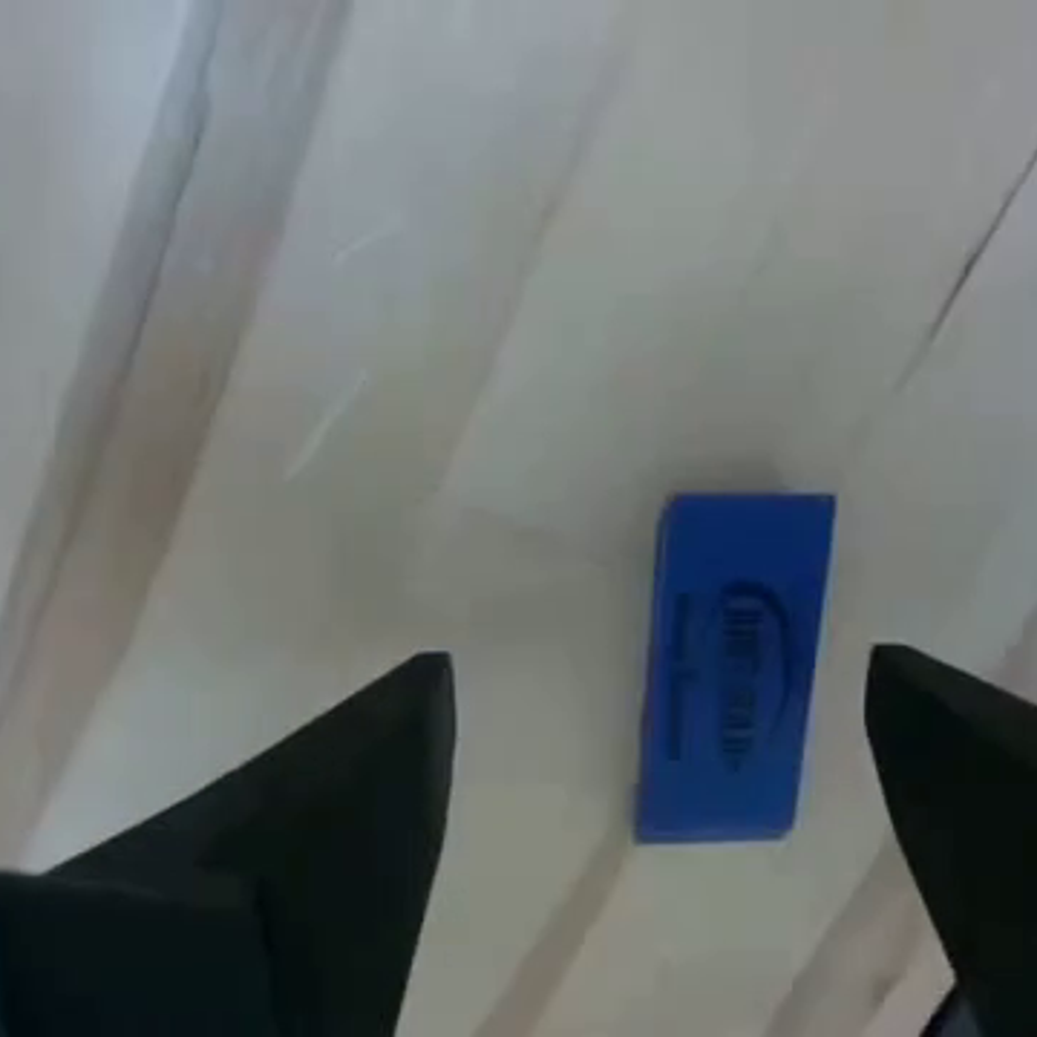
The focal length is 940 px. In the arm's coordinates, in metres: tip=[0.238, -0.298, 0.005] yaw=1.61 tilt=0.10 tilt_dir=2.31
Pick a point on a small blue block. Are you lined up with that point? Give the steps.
Small blue block: pixel (735, 669)
Spot straight below the gripper: (648, 666)
Error right in the picture: about 0.011 m
Error up in the picture: about -0.001 m
Picture right, in the arm's axes = (cos(yaw), sin(yaw)) = (cos(1.61), sin(1.61)) = (-0.039, 0.999)
Picture up, in the arm's axes = (-sin(yaw), cos(yaw)) = (-0.999, -0.039)
Move = error right * picture right + error up * picture up = 0.011 * (-0.039, 0.999) + (-0.001) * (-0.999, -0.039) = (0.001, 0.011) m
New position = tip + move = (0.238, -0.298) + (0.001, 0.011) = (0.239, -0.287) m
Distance to move = sqrt(0.001^2 + 0.011^2) = 0.011 m
Lined up (within 0.02 m)? 0.011 < 0.02, so yes
